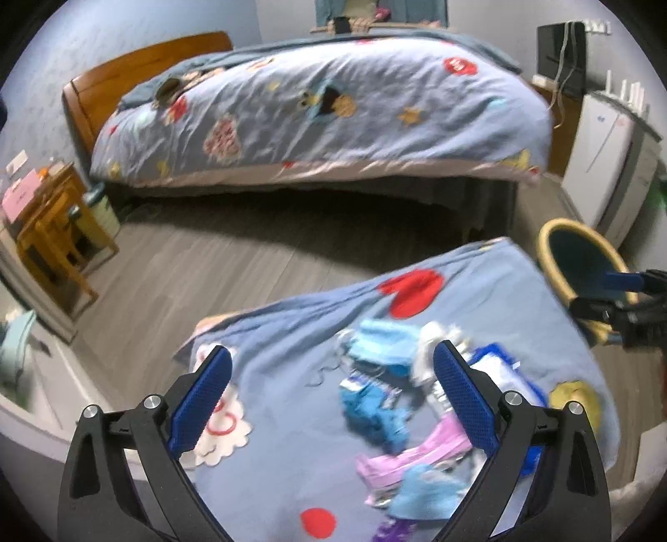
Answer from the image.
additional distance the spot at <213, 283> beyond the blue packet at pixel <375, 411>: 19.2 in
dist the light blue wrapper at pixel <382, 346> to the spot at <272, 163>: 21.7 in
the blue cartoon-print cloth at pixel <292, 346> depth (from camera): 11.0 in
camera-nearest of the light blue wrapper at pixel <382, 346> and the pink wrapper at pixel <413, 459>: The pink wrapper
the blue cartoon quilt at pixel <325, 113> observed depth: 19.8 in
